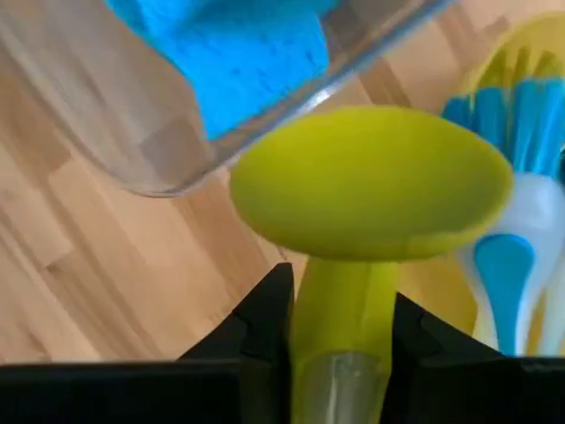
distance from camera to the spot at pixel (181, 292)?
about 26.4cm
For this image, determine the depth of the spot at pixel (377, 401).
about 6.9cm
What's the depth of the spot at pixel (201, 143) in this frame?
about 22.9cm
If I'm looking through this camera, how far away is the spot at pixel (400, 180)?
about 6.5cm
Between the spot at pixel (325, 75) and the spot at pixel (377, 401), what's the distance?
about 17.0cm
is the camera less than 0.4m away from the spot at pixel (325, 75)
yep
